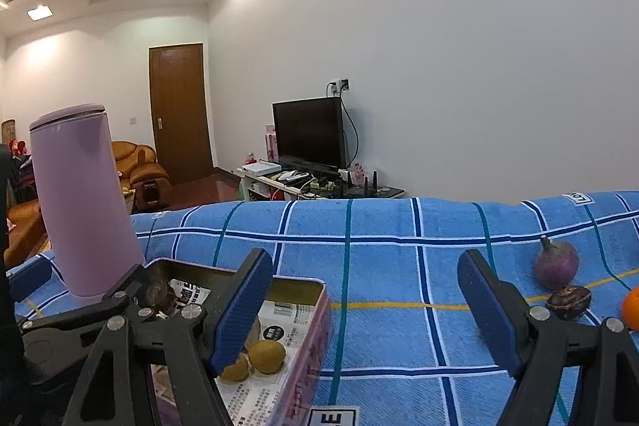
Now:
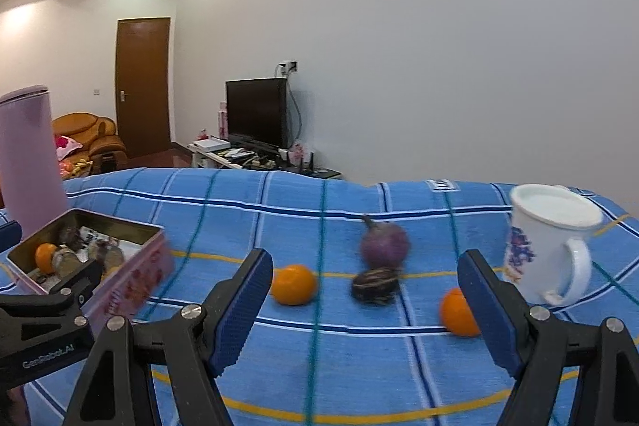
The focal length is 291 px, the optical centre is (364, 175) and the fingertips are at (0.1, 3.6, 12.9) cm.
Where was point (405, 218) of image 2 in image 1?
[562, 234]
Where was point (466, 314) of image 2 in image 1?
out of view
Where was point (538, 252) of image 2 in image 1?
out of view
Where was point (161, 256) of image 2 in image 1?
[327, 317]
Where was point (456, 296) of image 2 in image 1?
[638, 297]
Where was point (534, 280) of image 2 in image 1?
out of view
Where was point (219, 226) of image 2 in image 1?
[374, 267]
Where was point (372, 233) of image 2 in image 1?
[550, 253]
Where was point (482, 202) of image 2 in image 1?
[614, 211]
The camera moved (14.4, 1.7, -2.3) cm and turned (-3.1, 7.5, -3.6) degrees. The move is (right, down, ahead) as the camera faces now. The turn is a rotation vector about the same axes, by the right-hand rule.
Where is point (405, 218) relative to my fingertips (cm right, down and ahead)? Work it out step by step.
Match in image 1: (562, 234)
Lens distortion: too large to triangulate
Depth ~ 33.6 cm
Right of the camera ~ 4.9 cm
Down from the camera ~ 5.1 cm
Offset = (right, down, depth) - fingertips = (4.9, 5.1, 33.6) - (0.1, 3.6, 12.9) = (4.8, 1.5, 20.7) cm
Between the fingers? no
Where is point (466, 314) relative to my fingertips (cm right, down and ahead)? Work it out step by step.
Match in image 1: out of view, so can't triangulate
Depth ~ 19.8 cm
Right of the camera ~ 7.9 cm
Down from the camera ~ 10.9 cm
Offset = (right, down, depth) - fingertips = (7.9, 10.9, 19.8) - (0.1, 3.6, 12.9) = (7.8, 7.3, 6.9) cm
Between the fingers? no
